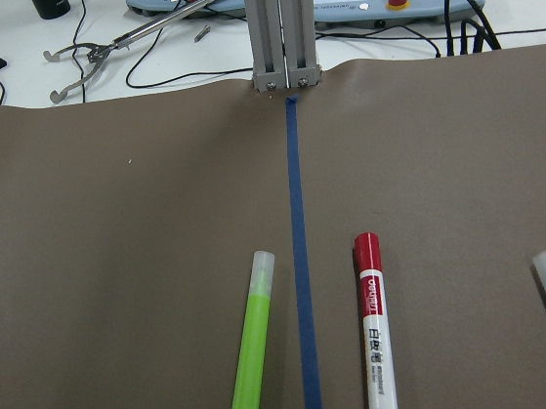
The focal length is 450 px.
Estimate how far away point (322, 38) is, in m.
0.73
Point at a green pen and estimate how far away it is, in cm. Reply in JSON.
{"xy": [248, 384], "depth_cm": 27.3}
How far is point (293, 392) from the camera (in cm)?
27.5
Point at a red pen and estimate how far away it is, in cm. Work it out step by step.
Location: (378, 357)
Edge pixels: (362, 322), (387, 320)
Size in the image = √((387 − 362)² + (322 − 320)²) = 25 px
Actual size ≈ 1.5 cm
Depth = focal length × actual size ÷ size in the image = 450 × 1.5 ÷ 25 = 27.0 cm
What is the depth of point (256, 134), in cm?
44.2
